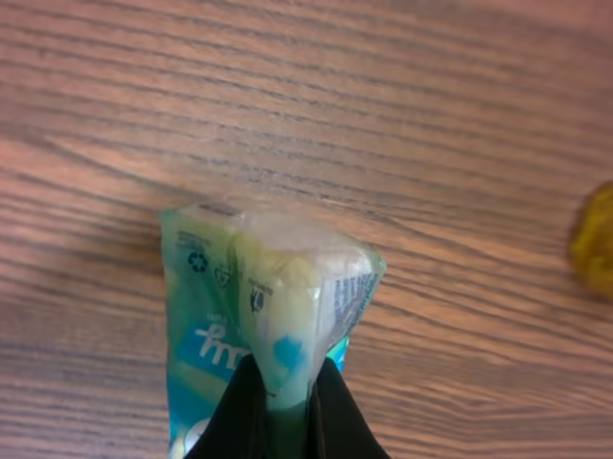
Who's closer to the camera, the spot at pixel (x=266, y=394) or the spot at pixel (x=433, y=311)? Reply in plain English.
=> The spot at pixel (x=266, y=394), by the look of it.
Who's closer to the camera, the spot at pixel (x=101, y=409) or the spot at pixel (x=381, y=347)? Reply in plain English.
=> The spot at pixel (x=101, y=409), by the look of it.
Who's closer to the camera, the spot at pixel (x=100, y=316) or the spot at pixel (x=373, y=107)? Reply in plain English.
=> The spot at pixel (x=100, y=316), by the look of it.
